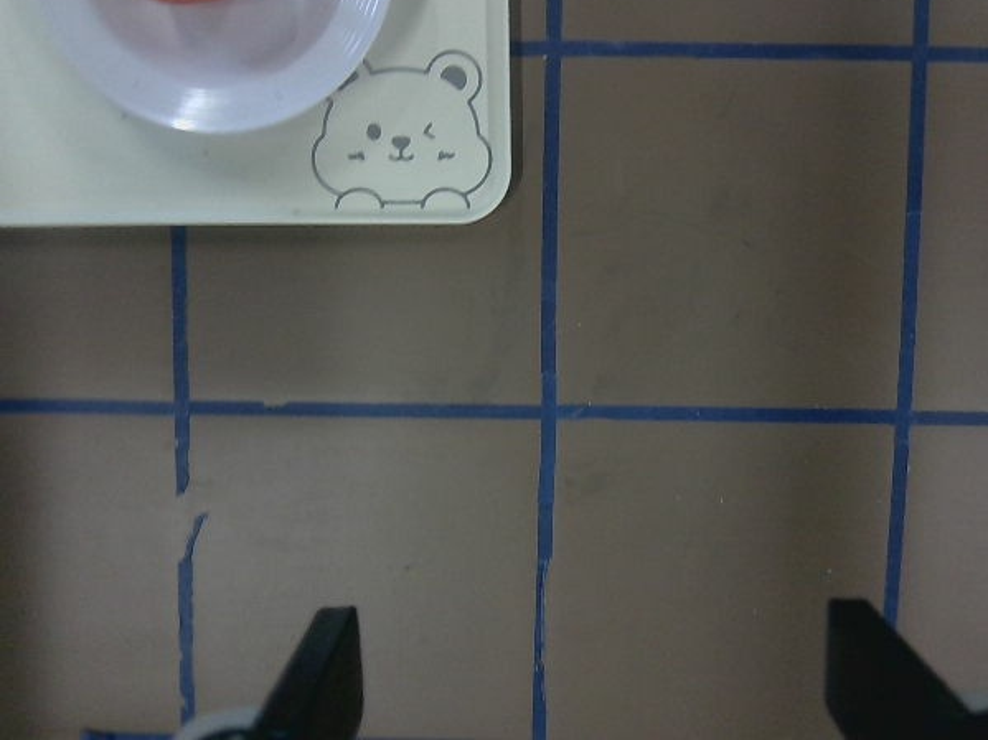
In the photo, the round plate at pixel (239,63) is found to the left of the gripper.
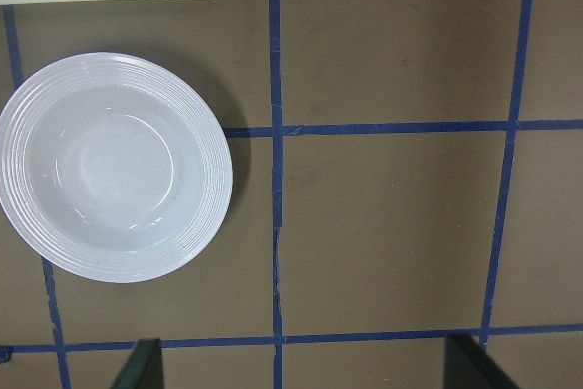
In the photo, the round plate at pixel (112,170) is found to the left of the gripper.
